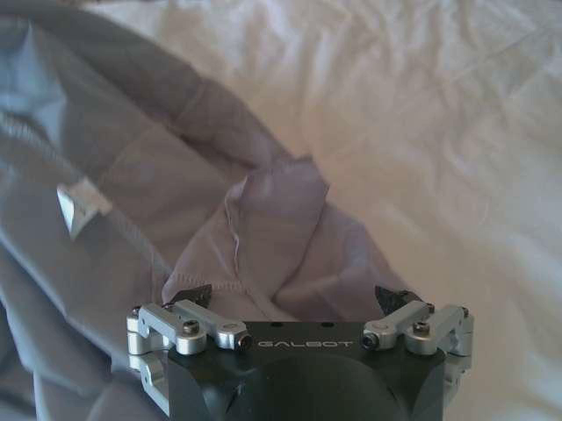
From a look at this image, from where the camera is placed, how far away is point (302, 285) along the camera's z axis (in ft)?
0.852

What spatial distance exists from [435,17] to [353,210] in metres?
0.655

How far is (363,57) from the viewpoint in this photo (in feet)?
1.830

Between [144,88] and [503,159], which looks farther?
[503,159]

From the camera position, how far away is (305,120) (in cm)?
44.4

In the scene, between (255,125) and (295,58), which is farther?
(295,58)

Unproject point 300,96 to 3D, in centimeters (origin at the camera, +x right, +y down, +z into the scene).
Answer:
(3.2, -15.9, 47.1)

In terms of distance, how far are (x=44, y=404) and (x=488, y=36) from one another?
970 mm

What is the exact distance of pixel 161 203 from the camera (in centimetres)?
26.3

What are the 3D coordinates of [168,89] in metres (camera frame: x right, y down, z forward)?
(-0.109, -0.123, 0.344)

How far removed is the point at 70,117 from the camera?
0.804ft

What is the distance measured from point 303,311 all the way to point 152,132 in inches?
7.47

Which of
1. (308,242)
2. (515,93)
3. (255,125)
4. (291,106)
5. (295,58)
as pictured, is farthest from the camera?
(515,93)

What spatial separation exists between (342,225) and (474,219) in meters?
0.180

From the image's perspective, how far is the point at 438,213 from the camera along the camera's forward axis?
0.394 m

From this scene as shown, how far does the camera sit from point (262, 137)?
13.85 inches

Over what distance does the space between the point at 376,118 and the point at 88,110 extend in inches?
13.88

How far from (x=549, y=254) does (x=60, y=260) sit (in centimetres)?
46.7

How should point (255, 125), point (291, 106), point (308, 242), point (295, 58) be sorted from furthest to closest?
point (295, 58) > point (291, 106) > point (255, 125) > point (308, 242)

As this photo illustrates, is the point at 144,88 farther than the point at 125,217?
Yes

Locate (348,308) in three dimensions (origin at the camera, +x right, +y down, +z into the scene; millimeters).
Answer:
(52, 70, 251)

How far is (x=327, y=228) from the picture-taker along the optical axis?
0.329 meters

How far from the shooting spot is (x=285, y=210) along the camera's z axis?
299 mm
